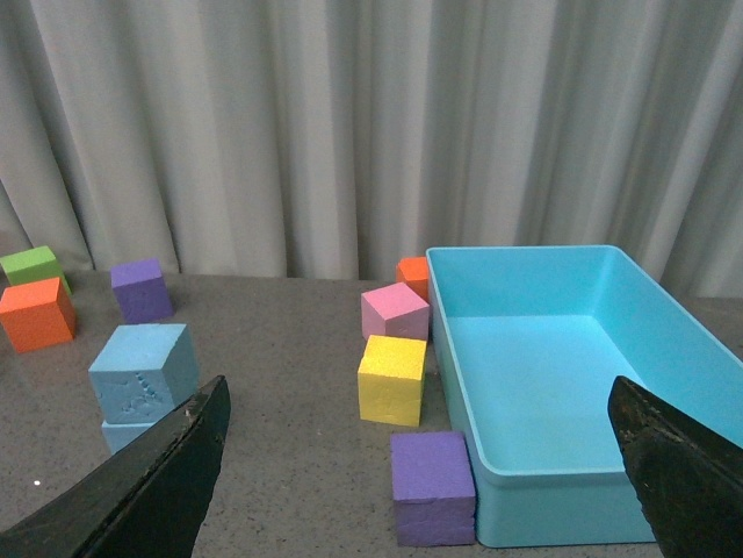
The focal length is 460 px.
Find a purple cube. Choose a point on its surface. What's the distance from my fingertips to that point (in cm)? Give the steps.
Where the fingertips would meet: pixel (408, 388), depth ≈ 10.0 cm
Purple cube: pixel (432, 484), depth ≈ 33.1 cm
Forward = object depth - fingertip depth = 33.1 - 10.0 = 23.1 cm
Right of the fingertips ≈ 3.5 cm
Down from the fingertips ≈ 12.1 cm
Distance = √(forward² + right² + down²) = √(23.1² + 3.5² + 12.1²) = 26.3 cm
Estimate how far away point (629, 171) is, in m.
0.629
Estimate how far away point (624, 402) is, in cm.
9.4
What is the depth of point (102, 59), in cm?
55.6
